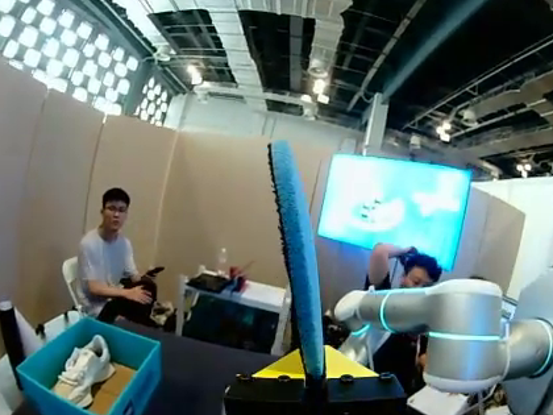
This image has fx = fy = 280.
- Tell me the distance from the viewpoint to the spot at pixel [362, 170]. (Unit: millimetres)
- 1926 millimetres
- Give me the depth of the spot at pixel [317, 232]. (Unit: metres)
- 2.169 metres
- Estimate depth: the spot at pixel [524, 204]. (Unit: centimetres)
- 229.0 centimetres
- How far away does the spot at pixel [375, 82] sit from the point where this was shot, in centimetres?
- 577.2 centimetres
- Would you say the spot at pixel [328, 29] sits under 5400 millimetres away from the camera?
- Yes
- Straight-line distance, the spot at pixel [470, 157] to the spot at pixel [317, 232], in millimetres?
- 6927 millimetres
